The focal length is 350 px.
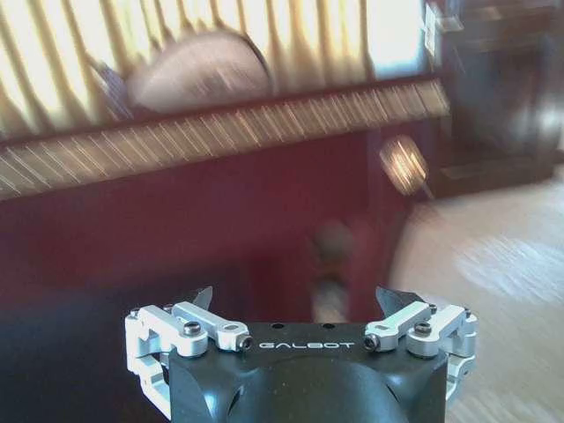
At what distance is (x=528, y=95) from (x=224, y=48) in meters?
1.58

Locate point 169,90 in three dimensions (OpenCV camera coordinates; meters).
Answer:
(-0.431, -0.489, 1.361)

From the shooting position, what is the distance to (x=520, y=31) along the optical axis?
1647mm

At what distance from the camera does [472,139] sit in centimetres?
188.2

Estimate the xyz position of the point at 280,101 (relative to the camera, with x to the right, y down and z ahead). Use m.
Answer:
(0.003, -0.148, 0.457)

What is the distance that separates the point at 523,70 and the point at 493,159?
465 mm

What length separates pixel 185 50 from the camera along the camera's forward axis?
53.76 inches

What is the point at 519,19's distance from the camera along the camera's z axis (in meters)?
1.63

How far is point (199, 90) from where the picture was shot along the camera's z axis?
1.37 metres

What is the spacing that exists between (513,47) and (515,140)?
497 mm

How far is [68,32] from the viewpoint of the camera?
4.860 feet

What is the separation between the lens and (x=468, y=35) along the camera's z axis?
165.2cm

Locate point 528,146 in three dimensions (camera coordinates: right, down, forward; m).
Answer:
(1.397, -0.375, 1.916)

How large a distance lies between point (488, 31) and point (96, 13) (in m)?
1.80

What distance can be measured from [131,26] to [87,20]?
177 millimetres

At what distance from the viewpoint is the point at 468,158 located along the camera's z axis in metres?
1.92

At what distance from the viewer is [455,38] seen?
5.431 feet
